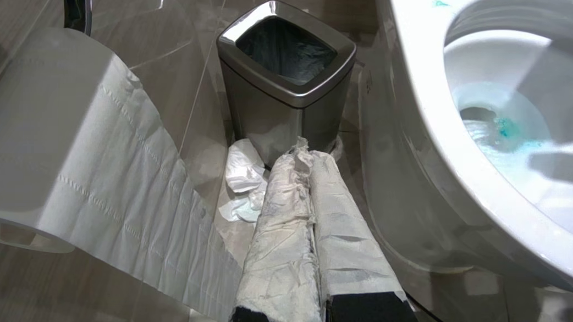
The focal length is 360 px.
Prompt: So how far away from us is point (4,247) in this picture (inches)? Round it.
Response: Its depth is about 9 inches.

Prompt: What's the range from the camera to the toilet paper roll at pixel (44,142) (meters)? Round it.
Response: The depth is 0.15 meters.

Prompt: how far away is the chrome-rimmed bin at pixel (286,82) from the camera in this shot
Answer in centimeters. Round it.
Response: The depth is 60 centimeters.

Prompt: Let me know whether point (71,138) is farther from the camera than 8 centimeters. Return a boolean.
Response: True

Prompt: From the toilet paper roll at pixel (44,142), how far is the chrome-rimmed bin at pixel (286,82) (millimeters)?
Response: Just about 475 millimeters.

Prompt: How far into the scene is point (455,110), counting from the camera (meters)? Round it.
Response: I'd estimate 0.41 meters.

